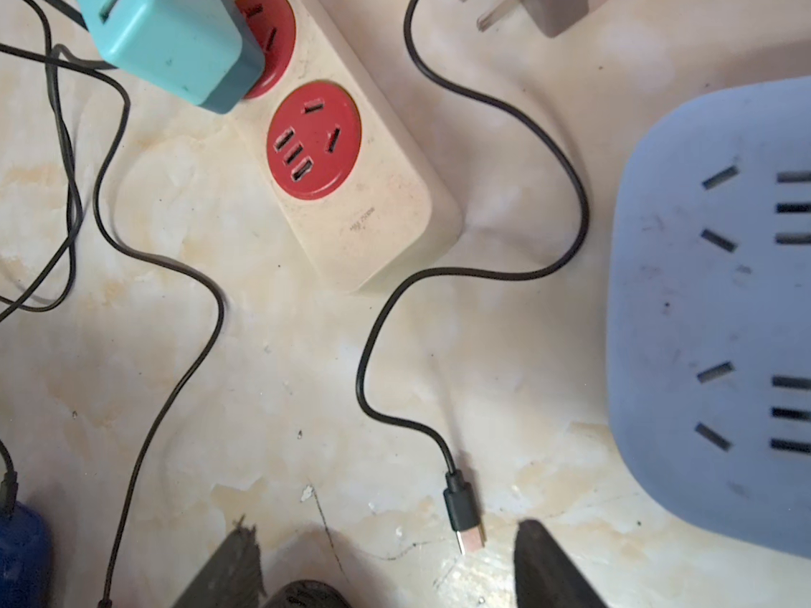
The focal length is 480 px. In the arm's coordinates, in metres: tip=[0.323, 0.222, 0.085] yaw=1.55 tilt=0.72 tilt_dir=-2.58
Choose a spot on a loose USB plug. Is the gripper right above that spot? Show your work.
Loose USB plug: at (459, 505)
Where the gripper would land: (484, 469)
Error right in the image ~ -0.006 m
Error up in the image ~ -0.009 m
Image right, in the arm's axes = (cos(yaw), sin(yaw)) = (cos(1.55), sin(1.55)) = (0.021, 1.000)
Image up, in the arm's axes = (-sin(yaw), cos(yaw)) = (-1.000, 0.021)
Move = error right * image right + error up * image up = -0.006 * (0.021, 1.000) + (-0.009) * (-1.000, 0.021) = (0.009, -0.006) m
Target = tip + move = (0.323, 0.222) + (0.009, -0.006) = (0.332, 0.216) m
Distance to move = sqrt(0.009**2 + (-0.006)**2) = 0.011 m
Lined up (within 0.02 m)? 0.011 < 0.02, so yes
